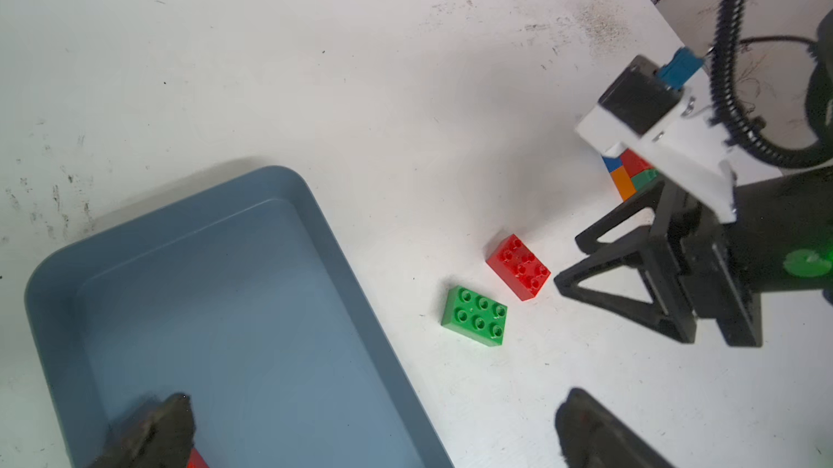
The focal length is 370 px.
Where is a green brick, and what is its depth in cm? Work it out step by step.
Location: (475, 315)
Endpoints: (446, 303), (503, 328)
Span in pixels = sqrt((503 - 446)^2 + (328 - 303)^2) = 62 px
Real span ≈ 5.1 cm
Distance = focal length * real span / span in pixels = 370 * 5.1 / 62 = 30.4 cm
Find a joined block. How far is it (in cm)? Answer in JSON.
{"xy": [515, 265], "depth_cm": 33.7}
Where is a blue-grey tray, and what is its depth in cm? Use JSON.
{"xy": [211, 301], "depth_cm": 28.3}
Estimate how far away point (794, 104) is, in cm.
54.9
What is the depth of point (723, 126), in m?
0.20
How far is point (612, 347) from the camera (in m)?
0.35
